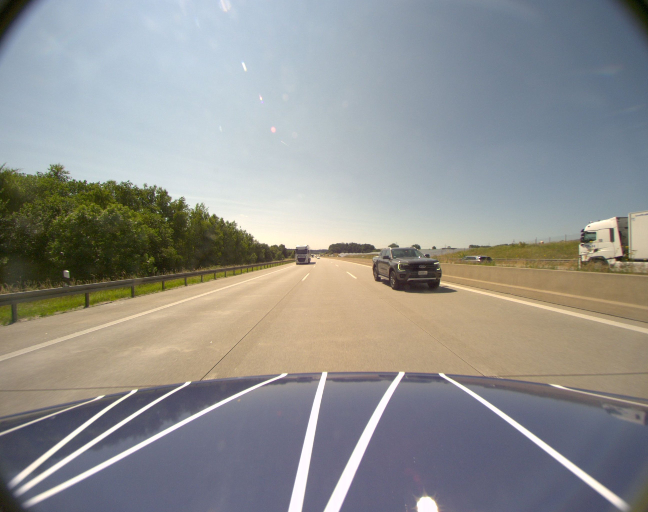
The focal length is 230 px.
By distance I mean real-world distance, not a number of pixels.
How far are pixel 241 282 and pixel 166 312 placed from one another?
873cm

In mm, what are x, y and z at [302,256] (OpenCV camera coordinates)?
(-4422, -338, 45079)

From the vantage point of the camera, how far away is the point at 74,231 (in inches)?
604

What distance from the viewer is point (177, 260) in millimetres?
31332

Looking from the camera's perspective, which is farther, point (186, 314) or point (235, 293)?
point (235, 293)

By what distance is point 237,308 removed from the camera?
7.75m

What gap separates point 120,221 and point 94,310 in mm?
11420

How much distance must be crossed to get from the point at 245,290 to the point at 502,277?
11.2m

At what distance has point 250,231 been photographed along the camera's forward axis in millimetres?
74705

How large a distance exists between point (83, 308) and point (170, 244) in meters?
22.9

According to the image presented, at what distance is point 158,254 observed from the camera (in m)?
28.4

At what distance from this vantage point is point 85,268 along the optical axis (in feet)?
52.7

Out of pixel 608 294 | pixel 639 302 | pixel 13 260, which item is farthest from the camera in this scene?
pixel 13 260

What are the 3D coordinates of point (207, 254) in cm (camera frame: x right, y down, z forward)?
(-2263, -76, 4361)

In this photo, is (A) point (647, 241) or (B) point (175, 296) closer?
(B) point (175, 296)

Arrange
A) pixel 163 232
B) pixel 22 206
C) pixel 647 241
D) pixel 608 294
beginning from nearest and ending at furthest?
pixel 608 294 → pixel 647 241 → pixel 22 206 → pixel 163 232

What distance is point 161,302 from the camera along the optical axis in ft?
30.9

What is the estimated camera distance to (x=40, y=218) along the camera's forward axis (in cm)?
1695

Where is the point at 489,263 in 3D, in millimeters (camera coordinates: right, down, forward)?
(7204, 204, 9957)

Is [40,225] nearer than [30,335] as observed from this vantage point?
No

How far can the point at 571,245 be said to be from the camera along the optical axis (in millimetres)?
30498

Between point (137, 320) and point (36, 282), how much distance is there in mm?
18501

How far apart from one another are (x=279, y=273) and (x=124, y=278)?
1190cm
